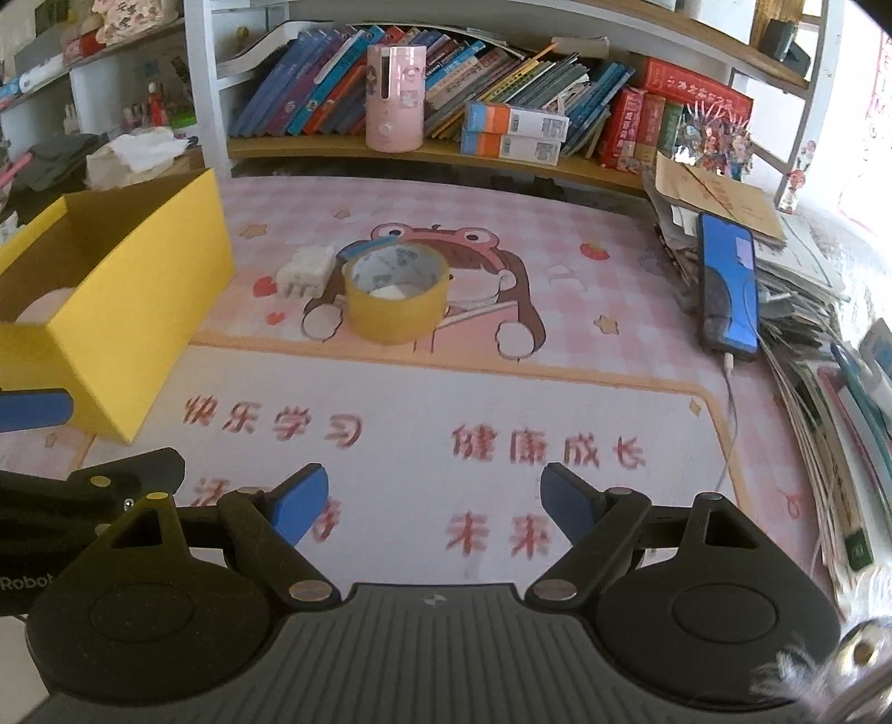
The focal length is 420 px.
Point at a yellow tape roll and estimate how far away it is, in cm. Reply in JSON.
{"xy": [397, 301], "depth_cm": 30.2}
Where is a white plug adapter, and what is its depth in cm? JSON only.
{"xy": [307, 272], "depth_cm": 34.9}
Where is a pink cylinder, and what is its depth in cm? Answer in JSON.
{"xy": [394, 98], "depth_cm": 47.5}
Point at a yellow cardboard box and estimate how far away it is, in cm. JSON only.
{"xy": [140, 296], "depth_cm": 24.3}
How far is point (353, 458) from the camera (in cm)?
25.8
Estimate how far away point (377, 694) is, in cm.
3.7
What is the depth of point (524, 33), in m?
0.556
